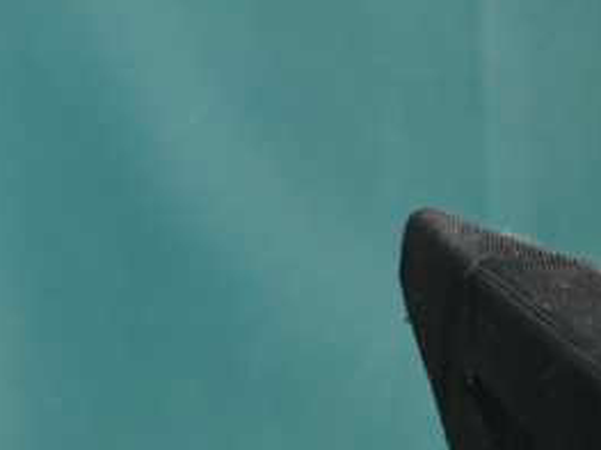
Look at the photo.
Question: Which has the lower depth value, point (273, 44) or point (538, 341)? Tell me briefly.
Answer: Point (538, 341), by the look of it.

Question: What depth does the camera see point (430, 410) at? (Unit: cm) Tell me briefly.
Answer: I'd say 42.0 centimetres.

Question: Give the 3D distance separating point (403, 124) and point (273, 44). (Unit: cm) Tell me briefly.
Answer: 4.6 centimetres

